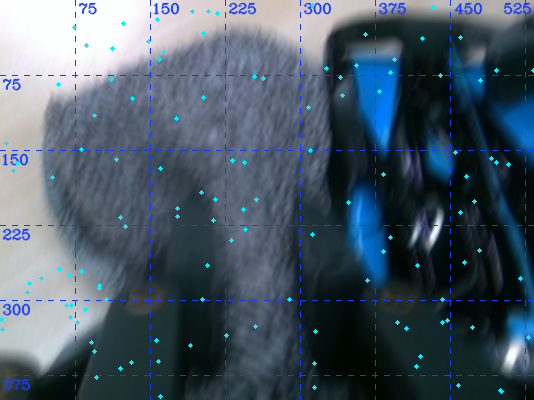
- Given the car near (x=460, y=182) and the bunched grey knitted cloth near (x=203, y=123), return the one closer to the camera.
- The bunched grey knitted cloth
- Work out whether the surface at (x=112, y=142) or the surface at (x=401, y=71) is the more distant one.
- The surface at (x=401, y=71)
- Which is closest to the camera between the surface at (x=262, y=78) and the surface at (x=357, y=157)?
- The surface at (x=262, y=78)
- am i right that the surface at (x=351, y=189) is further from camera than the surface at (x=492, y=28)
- No
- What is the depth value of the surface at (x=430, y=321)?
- Approximately 6.4 cm
